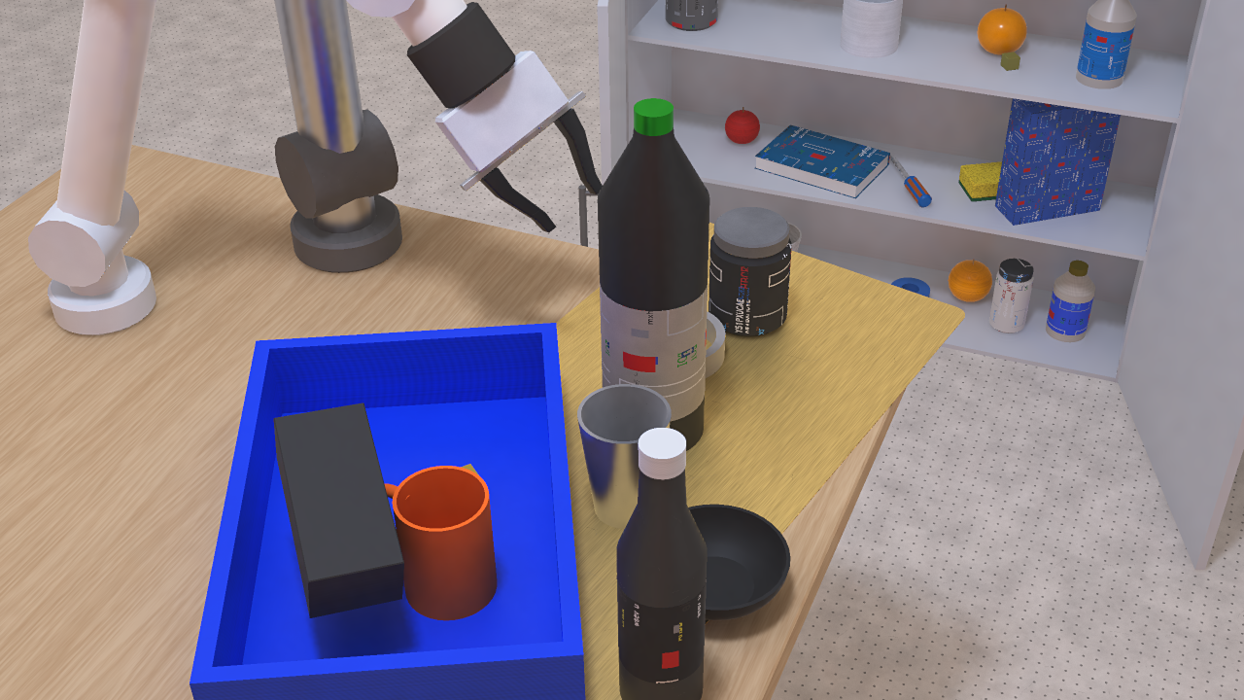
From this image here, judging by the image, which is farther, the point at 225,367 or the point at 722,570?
the point at 225,367

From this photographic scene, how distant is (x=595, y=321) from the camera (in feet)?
4.618

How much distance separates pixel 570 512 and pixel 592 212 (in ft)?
6.015

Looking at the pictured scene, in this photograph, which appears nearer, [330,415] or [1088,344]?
[330,415]

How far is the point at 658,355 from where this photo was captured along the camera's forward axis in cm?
117.9

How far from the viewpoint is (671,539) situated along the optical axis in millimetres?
933

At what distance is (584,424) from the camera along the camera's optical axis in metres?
1.153

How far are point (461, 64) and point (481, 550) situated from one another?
15.99 inches

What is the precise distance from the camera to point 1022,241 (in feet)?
8.491

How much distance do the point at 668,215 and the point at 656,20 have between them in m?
1.392

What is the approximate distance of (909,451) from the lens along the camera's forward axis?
7.528 feet

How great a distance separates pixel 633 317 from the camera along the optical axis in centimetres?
116.1

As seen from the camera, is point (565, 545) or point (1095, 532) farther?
point (1095, 532)

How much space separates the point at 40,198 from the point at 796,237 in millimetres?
1431

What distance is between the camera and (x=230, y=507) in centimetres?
109.5

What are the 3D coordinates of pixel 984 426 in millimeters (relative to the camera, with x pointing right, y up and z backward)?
(582, -122, -2341)

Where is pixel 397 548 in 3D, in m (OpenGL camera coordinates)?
(-0.156, -0.138, -1.017)
